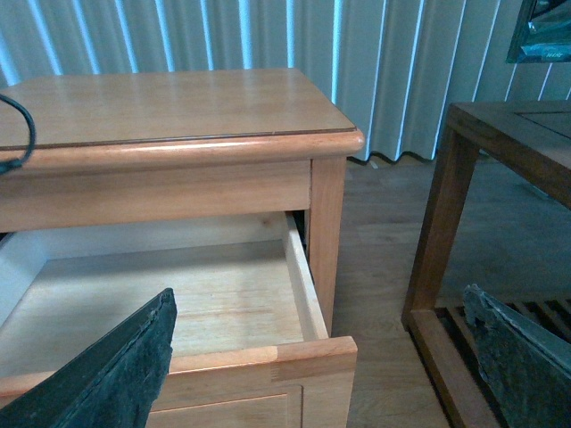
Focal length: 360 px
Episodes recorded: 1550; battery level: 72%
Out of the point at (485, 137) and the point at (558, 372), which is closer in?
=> The point at (558, 372).
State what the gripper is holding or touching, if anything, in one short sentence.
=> The gripper isn't holding anything.
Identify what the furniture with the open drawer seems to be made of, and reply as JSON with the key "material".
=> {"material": "wood"}
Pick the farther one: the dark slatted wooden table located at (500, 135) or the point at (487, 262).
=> The point at (487, 262), I'd say.
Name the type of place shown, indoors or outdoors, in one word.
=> Indoors
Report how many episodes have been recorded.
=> 1550 episodes
